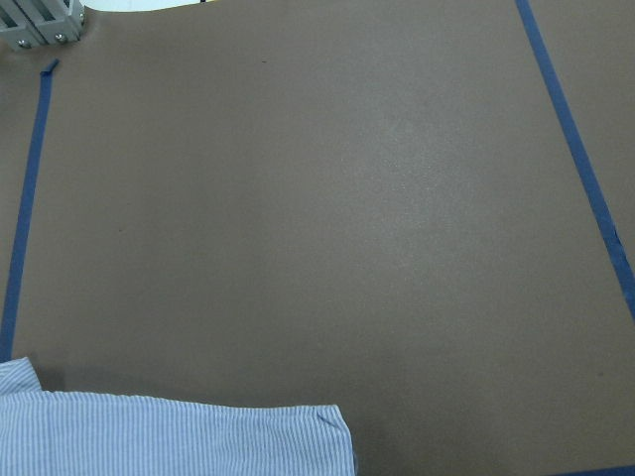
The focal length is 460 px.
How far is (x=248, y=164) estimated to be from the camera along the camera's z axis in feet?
1.108

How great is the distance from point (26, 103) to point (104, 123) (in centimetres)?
7.8

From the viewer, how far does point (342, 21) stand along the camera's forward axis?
1.261 ft

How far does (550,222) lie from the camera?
299 mm

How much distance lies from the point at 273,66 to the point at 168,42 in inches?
3.91

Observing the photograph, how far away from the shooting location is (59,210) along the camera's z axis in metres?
0.337

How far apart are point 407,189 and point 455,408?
143mm

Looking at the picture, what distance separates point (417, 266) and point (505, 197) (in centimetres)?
7.8

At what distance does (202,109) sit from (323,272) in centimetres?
16.8

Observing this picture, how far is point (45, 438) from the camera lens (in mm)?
268

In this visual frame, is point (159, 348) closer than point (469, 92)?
Yes

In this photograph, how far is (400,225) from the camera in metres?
0.308

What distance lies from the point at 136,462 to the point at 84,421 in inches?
1.62

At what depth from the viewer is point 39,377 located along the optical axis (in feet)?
0.954

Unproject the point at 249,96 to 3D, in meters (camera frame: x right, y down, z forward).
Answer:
(-0.055, -0.111, 0.362)

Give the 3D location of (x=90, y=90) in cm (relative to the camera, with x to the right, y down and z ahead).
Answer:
(-18.9, -12.1, 38.0)

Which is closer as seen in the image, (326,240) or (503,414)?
(503,414)

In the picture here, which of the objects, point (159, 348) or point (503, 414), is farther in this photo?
point (159, 348)

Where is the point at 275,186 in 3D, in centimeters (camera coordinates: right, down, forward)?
(-3.1, -3.5, 32.8)

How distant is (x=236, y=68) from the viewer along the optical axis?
0.375 meters

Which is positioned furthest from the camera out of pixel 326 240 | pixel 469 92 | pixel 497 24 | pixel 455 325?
pixel 497 24

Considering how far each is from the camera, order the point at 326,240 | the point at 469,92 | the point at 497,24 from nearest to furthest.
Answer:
the point at 326,240
the point at 469,92
the point at 497,24

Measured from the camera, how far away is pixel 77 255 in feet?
1.056
